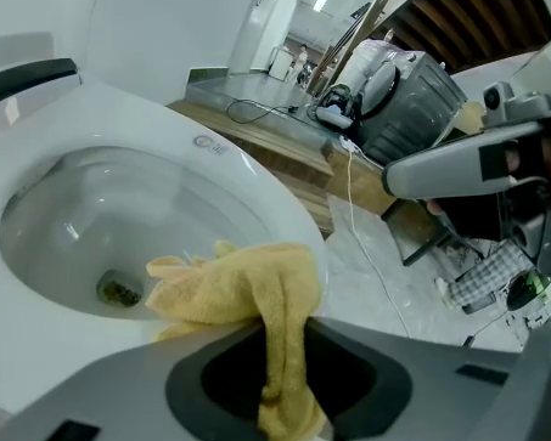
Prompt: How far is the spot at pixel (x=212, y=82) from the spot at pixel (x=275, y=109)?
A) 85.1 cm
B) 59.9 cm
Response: B) 59.9 cm

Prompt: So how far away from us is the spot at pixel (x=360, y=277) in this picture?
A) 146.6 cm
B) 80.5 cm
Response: B) 80.5 cm

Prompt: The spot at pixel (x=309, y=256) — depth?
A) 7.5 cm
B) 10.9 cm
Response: B) 10.9 cm

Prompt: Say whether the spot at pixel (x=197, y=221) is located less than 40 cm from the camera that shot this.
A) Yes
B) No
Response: A) Yes

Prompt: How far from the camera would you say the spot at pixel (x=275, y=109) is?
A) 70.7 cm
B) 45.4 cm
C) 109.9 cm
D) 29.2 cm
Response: C) 109.9 cm

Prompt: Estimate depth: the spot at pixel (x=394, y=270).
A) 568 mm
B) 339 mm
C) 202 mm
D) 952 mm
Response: D) 952 mm

